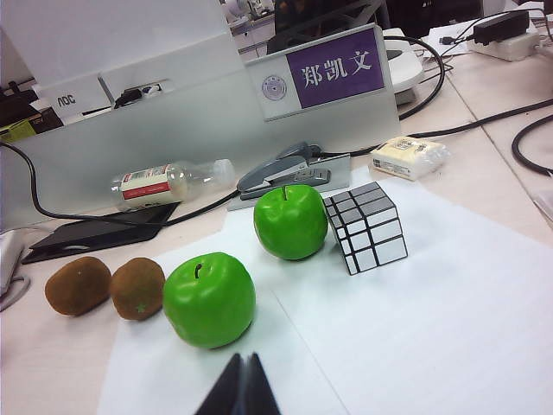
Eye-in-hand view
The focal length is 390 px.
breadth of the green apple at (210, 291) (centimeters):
7.5
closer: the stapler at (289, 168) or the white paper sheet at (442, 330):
white paper sheet
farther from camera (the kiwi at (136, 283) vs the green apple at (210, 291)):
kiwi
